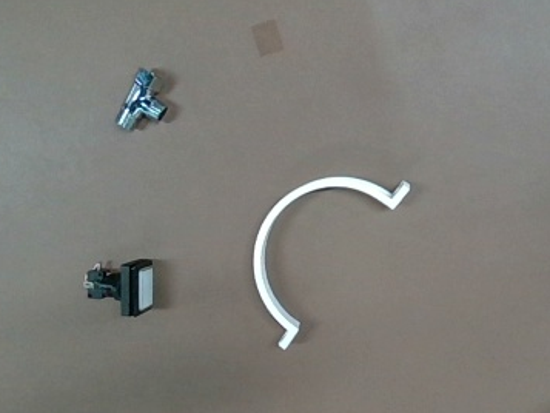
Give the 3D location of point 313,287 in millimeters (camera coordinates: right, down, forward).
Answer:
(39, 80, 588)

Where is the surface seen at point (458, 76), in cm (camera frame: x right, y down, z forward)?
(17.4, -12.3, 54.9)

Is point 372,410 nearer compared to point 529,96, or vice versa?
point 529,96

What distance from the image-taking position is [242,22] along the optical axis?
1.871ft

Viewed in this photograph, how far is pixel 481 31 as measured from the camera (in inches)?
21.34

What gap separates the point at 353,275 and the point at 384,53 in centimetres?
21.5

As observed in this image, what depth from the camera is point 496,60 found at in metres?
0.543

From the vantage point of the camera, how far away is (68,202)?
2.003 feet

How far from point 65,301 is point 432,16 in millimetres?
453

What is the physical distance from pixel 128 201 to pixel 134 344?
0.144m

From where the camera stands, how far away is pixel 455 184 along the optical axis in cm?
56.0

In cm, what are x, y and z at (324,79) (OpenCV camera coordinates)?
(4.8, -12.0, 56.6)

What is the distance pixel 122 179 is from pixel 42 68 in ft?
0.421

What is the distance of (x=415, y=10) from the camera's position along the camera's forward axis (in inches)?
21.58

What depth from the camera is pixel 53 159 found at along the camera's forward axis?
1.994ft

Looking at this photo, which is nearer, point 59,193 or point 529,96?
point 529,96

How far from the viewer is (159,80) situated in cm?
58.5

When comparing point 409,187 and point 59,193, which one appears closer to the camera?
point 409,187

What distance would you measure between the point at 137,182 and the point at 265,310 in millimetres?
176

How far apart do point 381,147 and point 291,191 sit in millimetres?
96

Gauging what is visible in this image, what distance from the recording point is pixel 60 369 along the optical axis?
24.79 inches
